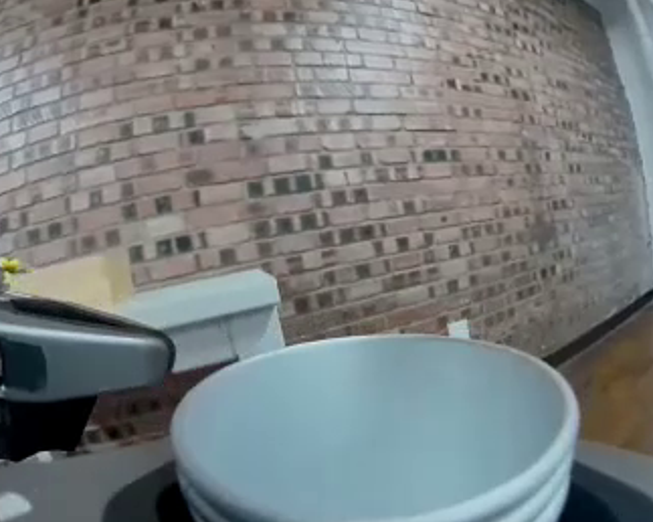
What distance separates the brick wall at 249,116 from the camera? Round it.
~0.86 meters
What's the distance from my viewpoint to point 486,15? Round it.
~1.09 meters
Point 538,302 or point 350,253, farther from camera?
Point 538,302
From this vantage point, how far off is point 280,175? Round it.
~0.88 meters
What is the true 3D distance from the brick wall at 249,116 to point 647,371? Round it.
~1.81 meters
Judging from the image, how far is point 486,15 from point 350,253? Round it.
~1.30 meters
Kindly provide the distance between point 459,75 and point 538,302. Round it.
~1.01 meters
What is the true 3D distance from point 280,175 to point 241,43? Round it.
~0.44 meters
